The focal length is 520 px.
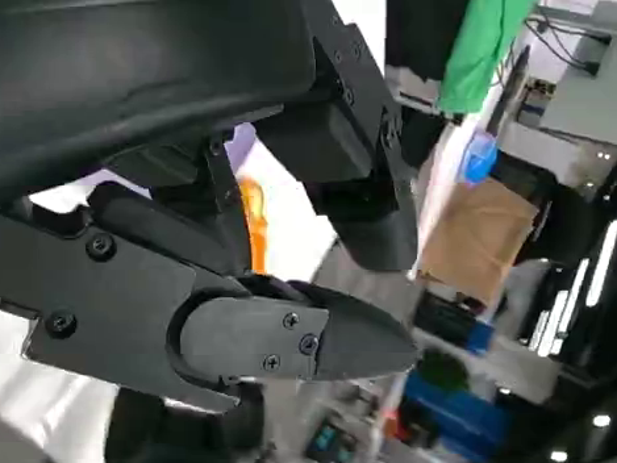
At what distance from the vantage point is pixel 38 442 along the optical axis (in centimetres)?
35.8

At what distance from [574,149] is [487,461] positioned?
144.43 inches

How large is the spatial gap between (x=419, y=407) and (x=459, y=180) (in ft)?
16.64

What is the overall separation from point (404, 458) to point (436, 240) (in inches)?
182.01

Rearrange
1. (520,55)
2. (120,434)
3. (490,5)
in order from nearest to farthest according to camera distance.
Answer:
(120,434), (490,5), (520,55)

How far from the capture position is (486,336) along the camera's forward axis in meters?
6.15

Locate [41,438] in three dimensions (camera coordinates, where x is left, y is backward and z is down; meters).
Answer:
(0.183, -0.358, 0.143)

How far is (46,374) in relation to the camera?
33.9 centimetres

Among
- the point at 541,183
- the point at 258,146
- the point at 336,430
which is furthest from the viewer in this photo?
the point at 336,430

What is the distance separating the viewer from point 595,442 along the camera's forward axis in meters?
4.42

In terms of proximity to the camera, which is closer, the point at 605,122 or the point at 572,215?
the point at 605,122

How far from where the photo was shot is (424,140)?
42.92 inches

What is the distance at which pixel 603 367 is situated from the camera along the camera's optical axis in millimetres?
4896

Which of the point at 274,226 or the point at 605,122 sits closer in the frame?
the point at 274,226

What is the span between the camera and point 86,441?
1.337 feet

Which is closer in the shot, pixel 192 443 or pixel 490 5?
pixel 192 443

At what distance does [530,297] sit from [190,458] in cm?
649.7

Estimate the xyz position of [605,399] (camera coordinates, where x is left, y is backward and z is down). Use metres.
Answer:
(-2.693, -4.581, 1.527)

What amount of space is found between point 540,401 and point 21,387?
20.736ft

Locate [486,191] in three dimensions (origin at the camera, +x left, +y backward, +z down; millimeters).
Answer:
(-485, -1400, -110)

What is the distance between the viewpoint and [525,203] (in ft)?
4.52

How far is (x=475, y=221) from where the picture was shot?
4.514 feet

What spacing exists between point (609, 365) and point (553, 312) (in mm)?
1048
